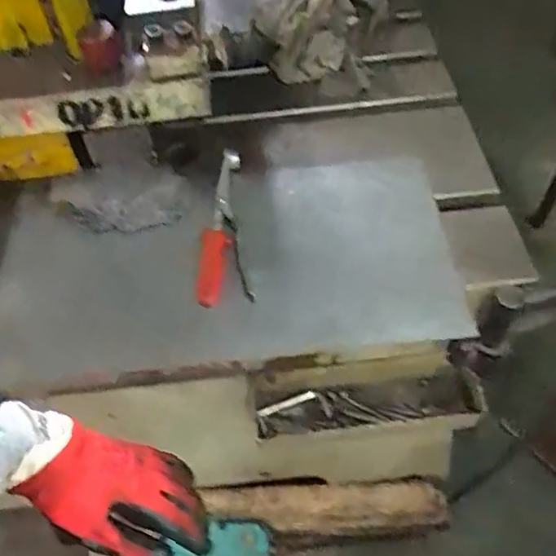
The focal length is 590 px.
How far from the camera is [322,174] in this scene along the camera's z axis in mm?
696

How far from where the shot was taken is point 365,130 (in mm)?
761

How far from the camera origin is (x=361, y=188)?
683mm

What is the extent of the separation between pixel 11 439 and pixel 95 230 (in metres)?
0.324

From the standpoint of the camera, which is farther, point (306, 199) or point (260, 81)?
point (260, 81)

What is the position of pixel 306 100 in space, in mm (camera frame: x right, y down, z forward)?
(41, -250, 829)

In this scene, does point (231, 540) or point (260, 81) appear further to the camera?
point (231, 540)

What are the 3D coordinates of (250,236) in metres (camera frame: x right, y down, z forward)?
(-0.030, -0.045, 0.650)

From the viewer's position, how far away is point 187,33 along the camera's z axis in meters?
0.622

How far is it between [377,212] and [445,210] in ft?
0.261

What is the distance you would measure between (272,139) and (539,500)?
116.3 cm

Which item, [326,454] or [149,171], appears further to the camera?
[326,454]

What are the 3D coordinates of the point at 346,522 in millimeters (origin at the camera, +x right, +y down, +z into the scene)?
(146, 518, 1244)

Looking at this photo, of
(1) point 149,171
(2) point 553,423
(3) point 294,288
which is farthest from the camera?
(2) point 553,423

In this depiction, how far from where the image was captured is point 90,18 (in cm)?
64.8

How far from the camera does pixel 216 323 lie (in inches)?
24.97

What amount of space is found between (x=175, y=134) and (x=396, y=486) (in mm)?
882

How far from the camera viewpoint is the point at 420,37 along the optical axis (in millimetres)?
854

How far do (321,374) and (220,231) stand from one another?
25.0cm

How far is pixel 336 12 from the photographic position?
0.849 meters

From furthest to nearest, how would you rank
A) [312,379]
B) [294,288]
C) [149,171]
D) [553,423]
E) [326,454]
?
1. [553,423]
2. [326,454]
3. [312,379]
4. [149,171]
5. [294,288]

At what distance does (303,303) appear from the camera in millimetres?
605

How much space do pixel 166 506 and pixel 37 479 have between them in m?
0.099
